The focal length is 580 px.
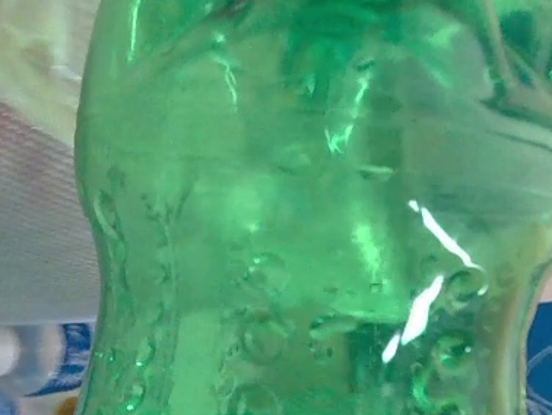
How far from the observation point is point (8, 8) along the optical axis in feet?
0.496

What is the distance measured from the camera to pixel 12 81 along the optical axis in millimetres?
160

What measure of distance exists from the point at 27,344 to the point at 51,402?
71 millimetres

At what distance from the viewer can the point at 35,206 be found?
0.194m

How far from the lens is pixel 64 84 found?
155 mm

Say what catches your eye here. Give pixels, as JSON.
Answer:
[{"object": "green bottle", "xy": [323, 292]}]

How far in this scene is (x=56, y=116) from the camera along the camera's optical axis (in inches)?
6.37

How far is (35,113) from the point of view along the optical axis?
163 millimetres

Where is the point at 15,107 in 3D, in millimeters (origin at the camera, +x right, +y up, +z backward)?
(-75, 29, -164)

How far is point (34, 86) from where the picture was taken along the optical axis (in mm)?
159

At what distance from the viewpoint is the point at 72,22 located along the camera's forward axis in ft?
0.485

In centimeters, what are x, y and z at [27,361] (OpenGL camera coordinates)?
(-15.2, -9.4, -34.1)
